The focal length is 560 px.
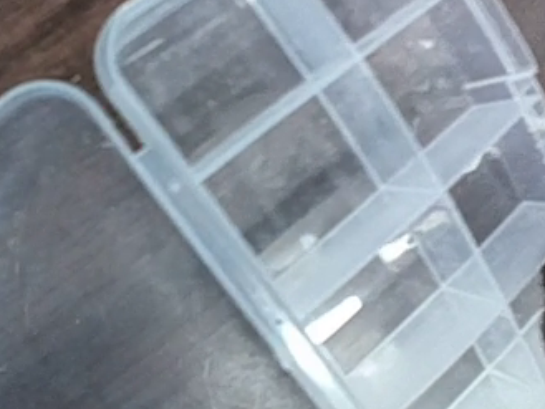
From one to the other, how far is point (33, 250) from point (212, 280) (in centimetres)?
3.1

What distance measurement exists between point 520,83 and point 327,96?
46mm

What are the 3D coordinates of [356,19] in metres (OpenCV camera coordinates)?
(0.017, -0.036, 0.105)

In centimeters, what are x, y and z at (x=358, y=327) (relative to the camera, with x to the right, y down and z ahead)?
(1.6, 2.3, 10.3)

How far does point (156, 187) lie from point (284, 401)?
46 millimetres

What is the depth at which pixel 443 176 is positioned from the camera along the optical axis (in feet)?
0.355

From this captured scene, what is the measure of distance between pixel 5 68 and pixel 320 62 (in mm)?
56

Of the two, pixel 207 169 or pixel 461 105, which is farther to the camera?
pixel 461 105

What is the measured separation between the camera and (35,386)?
0.084 m

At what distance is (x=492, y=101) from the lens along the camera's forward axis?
11.2 centimetres

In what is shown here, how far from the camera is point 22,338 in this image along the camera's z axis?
0.084 m

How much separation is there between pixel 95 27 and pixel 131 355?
0.056 m

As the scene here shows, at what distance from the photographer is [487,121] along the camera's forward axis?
0.110 metres

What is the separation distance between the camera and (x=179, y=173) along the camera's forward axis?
8.8cm

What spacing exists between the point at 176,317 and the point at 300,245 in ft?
0.083

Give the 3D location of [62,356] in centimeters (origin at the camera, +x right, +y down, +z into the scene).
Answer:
(-3.5, 2.6, 8.6)

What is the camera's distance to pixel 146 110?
91 millimetres

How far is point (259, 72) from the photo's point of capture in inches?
3.85

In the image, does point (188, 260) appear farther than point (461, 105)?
No

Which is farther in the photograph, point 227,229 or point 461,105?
point 461,105

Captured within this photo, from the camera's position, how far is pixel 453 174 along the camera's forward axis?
0.107 meters
